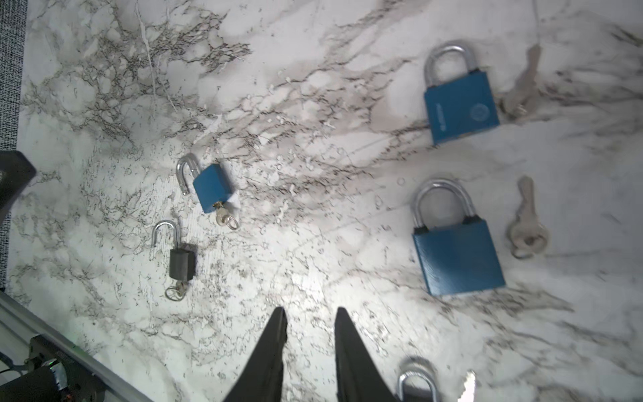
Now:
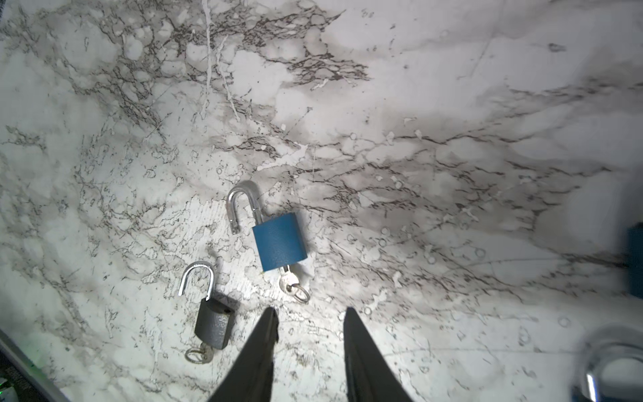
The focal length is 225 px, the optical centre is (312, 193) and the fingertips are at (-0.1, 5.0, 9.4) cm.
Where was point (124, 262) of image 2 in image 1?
[120, 243]
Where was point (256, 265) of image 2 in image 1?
[203, 214]
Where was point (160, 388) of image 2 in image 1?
[157, 330]
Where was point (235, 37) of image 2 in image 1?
[166, 53]
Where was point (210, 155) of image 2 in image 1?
[163, 143]
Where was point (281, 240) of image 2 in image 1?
[211, 184]
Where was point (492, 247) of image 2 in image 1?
[347, 143]
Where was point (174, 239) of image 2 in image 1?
[149, 214]
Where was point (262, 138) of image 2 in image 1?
[193, 119]
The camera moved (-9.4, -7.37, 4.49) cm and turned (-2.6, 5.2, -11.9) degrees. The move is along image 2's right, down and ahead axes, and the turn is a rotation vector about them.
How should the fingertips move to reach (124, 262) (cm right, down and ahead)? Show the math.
Match in image 1: (120, 243)
Lens distortion: small
Corrected for the turn = (120, 243) rotated by (2.6, -5.2, 11.9) degrees = (77, 190)
Parallax in y = 190 - 262 = -72 px
Pixels from centre = 190 - 193 = -3 px
Depth = (focal length · move down - pixels from centre · move ahead) / parallax = (225 · (-7.37) - (-3) · 4.49) / (-72) = (-1658.25 - (-13.47)) / (-72) = -1644.78 / (-72) = 22.8 cm
Right of the camera ≈ -19.1 cm
Down from the camera ≈ 6.7 cm
Offset = (right, down, depth) - fingertips = (-19.1, 6.7, 22.8) - (-0.1, 5.0, 9.4) = (-19.0, 1.7, 13.4) cm
If I closed now, would that point be between the fingertips? no
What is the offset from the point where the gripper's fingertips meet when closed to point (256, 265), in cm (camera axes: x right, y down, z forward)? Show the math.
Match in image 1: (203, 214)
Lens distortion: small
Corrected for the turn = (203, 214) rotated by (2.6, -5.2, 11.9) degrees = (176, 178)
Parallax in y = 178 - 265 = -87 px
Pixels from centre = 178 - 193 = -15 px
Depth = (focal length · move down - pixels from centre · move ahead) / parallax = (225 · (-7.37) - (-15) · 4.49) / (-87) = (-1658.25 - (-67.35)) / (-87) = -1590.9 / (-87) = 18.3 cm
Right of the camera ≈ -4.5 cm
Down from the camera ≈ 5.6 cm
Offset = (right, down, depth) - fingertips = (-4.5, 5.6, 18.3) - (-0.1, 5.0, 9.4) = (-4.4, 0.6, 8.9) cm
If I closed now, would that point be between the fingertips? no
